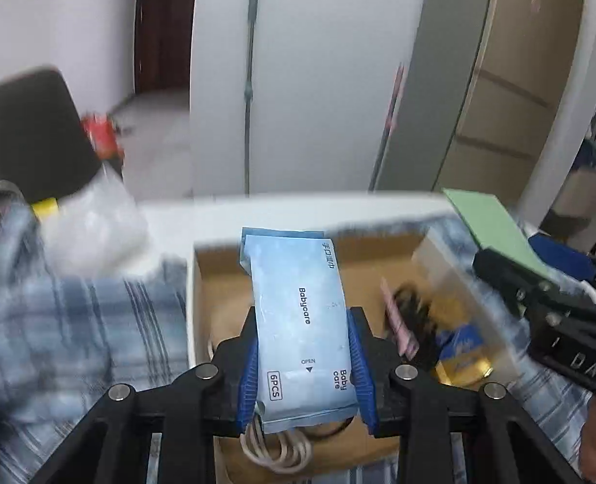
The distance from the camera to the blue Babycare wipes pack @ <299, 323> is 0.1 m.
The scene depth at point <236, 130> is 1.2 m.
From the viewpoint of this photo, point <104, 19> is 1.8 m away.
Comparing how far point <521, 58> and the pouch @ <486, 221> are from the camera, the farther is point <521, 58>.
Point <173, 71> and the blue Babycare wipes pack @ <299, 323> sit about 4.0 m from each other.
